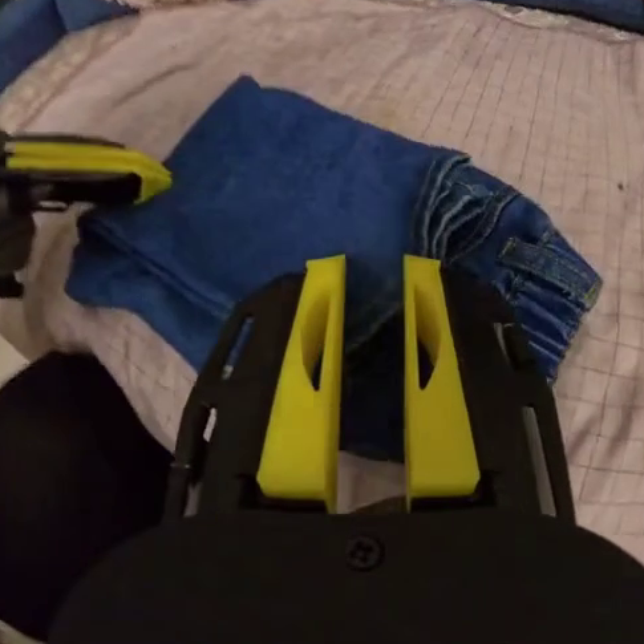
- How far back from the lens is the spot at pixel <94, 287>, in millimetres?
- Looks like 278 millimetres.
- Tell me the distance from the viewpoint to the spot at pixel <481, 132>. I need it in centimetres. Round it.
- Roughly 30 centimetres.
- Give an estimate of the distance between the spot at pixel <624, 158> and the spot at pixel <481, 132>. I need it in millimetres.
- I get 144 millimetres.
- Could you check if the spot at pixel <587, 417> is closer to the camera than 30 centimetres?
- yes
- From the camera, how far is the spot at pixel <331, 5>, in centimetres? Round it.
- Maybe 45 centimetres.
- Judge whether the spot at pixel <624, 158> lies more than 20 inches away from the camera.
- no
